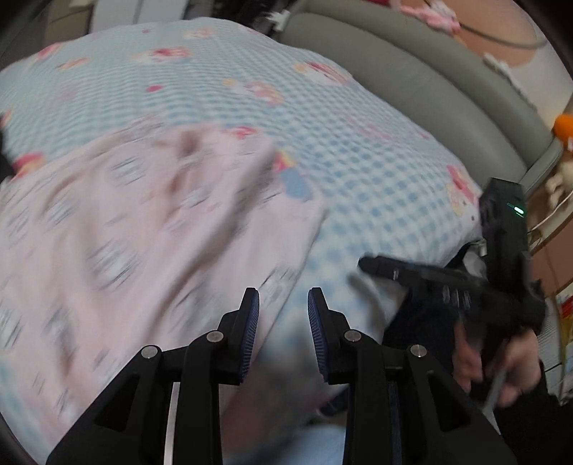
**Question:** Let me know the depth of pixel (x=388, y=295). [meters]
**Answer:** 0.206 meters

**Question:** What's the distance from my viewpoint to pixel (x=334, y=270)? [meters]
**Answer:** 0.195 meters

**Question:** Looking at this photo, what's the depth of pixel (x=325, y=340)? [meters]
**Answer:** 0.076 meters

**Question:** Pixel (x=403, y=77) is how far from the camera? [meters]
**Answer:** 0.569 meters

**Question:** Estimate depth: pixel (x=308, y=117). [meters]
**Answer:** 0.369 meters

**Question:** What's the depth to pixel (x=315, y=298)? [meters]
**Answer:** 0.104 meters

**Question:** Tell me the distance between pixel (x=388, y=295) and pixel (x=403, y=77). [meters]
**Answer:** 0.794 meters

